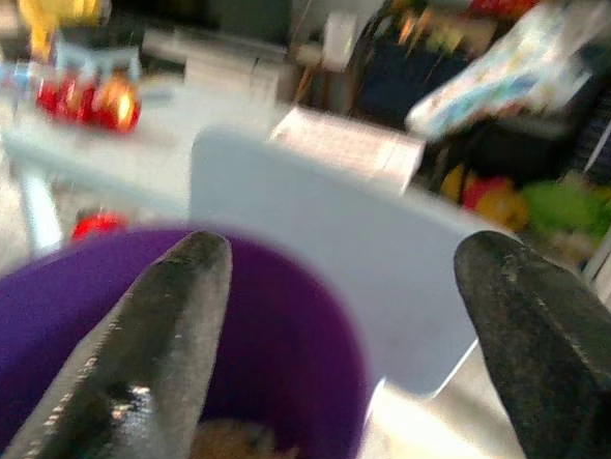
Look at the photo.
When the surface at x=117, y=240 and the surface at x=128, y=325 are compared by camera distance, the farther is the surface at x=117, y=240.
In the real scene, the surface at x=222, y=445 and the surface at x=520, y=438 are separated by 0.40 m, point to point.
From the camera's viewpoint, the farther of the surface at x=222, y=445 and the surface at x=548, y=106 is the surface at x=548, y=106.
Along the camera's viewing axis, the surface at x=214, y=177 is 0.49 m out.
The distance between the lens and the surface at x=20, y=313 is 0.32 m.
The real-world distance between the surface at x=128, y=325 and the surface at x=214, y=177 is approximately 0.44 m.
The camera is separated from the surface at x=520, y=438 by 0.08 m.
